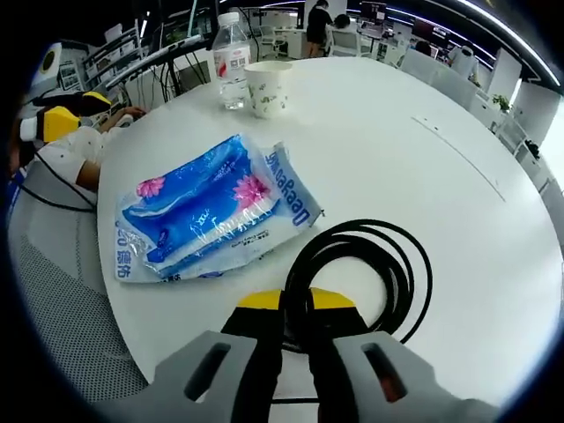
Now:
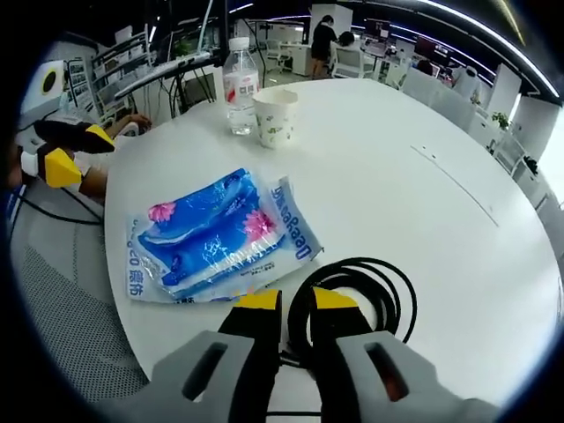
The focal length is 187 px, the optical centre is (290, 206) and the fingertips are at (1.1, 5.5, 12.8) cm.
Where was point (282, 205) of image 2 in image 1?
[277, 169]
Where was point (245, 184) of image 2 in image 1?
[234, 146]
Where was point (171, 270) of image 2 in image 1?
[157, 246]
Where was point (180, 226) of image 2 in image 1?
[166, 197]
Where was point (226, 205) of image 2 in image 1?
[214, 170]
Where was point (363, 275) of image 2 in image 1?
[369, 243]
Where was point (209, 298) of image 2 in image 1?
[197, 273]
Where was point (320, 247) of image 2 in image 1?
[319, 210]
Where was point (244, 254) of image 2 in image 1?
[235, 222]
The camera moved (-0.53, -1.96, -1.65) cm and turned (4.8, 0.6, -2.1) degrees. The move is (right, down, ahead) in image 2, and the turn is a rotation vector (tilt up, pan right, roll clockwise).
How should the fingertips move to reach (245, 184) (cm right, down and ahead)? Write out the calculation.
Match in image 1: (234, 146)
Lens distortion: too large to triangulate
Estimated depth ≈ 16.3 cm
Right of the camera = (x - centre x) * depth / focal length = (245 - 290) * 16.3 / 187 = -3.9 cm
Down from the camera = (y - centre y) * depth / focal length = (184 - 206) * 16.3 / 187 = -1.9 cm
From the fingertips = (right, down, depth) - fingertips = (-3.9, -1.9, 16.3) - (1.1, 5.5, 12.8) = (-5.0, -7.4, 3.5) cm
If I closed now, would that point be between the fingertips? no
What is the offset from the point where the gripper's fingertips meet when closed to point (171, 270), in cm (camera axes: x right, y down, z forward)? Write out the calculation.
Match in image 1: (157, 246)
Lens distortion: too large to triangulate
Estimated depth ≈ 13.6 cm
Right of the camera ≈ -10.7 cm
Down from the camera ≈ 5.8 cm
From the fingertips = (right, down, depth) - fingertips = (-10.7, 5.8, 13.6) - (1.1, 5.5, 12.8) = (-11.8, 0.3, 0.8) cm
If I closed now, would that point be between the fingertips? no
